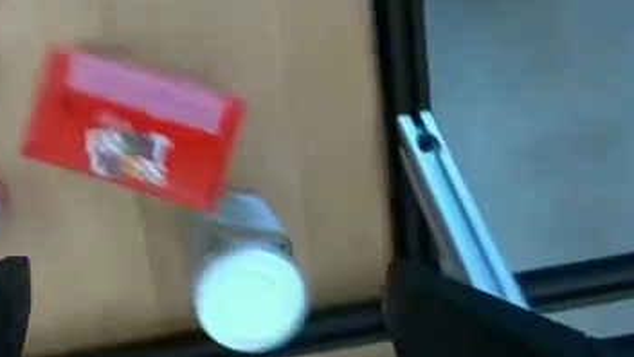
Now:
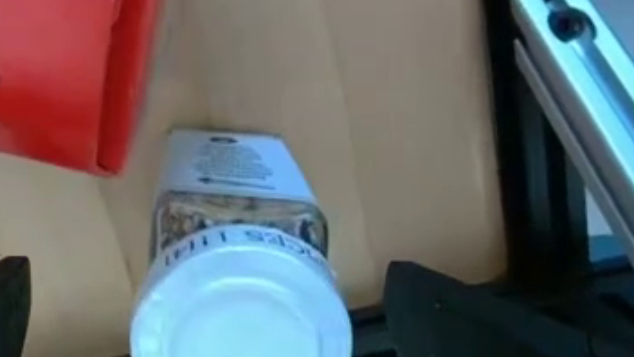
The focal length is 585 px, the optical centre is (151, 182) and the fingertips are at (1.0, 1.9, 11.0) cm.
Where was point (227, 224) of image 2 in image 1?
[247, 241]
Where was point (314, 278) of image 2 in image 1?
[289, 268]
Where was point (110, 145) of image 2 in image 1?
[211, 200]
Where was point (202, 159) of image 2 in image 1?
[228, 207]
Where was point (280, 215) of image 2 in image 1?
[269, 239]
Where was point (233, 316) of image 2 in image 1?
[250, 286]
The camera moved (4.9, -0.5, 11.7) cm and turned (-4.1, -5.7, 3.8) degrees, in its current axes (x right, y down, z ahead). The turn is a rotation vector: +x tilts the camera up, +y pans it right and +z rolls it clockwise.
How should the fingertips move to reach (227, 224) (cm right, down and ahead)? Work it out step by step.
Same point in image 1: (247, 241)
Lens distortion: small
Without the rotation = (247, 241) rotated by (4.1, 5.7, -3.8) degrees = (310, 191)
Shift in x = 310 - 227 = 83 px
Pixels from centre = 310 - 151 = 159 px
Depth = (focal length · move right - pixels from centre · move ahead) / shift = (585 · 4.9 - 159 · 11.7) / 83 = (2866.5 - 1860.3) / 83 = 1006.2 / 83 = 12.1 cm
Right of the camera = (x - centre x) · depth / focal length = (227 - 151) · 12.1 / 585 = 1.6 cm
Down from the camera = (y - centre y) · depth / focal length = (224 - 182) · 12.1 / 585 = 0.9 cm
Offset = (right, down, depth) - fingertips = (1.6, 0.9, 12.1) - (1.0, 1.9, 11.0) = (0.6, -1.0, 1.1) cm
Would closing now pinch that exact spot? no
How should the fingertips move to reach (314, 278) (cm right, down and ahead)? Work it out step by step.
Same point in image 1: (289, 268)
Lens distortion: small
Without the rotation = (289, 268) rotated by (4.1, 5.7, -3.8) degrees = (355, 216)
Shift in y = 216 - 278 = -62 px
Pixels from centre = 216 - 182 = 34 px
Depth = (focal length · move down - pixels from centre · move ahead) / shift = (585 · (-0.5) - 34 · 11.7) / (-62) = (-292.5 - 397.8) / (-62) = -690.3 / (-62) = 11.1 cm
Right of the camera = (x - centre x) · depth / focal length = (314 - 151) · 11.1 / 585 = 3.1 cm
Down from the camera = (y - centre y) · depth / focal length = (278 - 182) · 11.1 / 585 = 1.8 cm
Offset = (right, down, depth) - fingertips = (3.1, 1.8, 11.1) - (1.0, 1.9, 11.0) = (2.1, -0.1, 0.1) cm
Would closing now pinch that exact spot? maybe
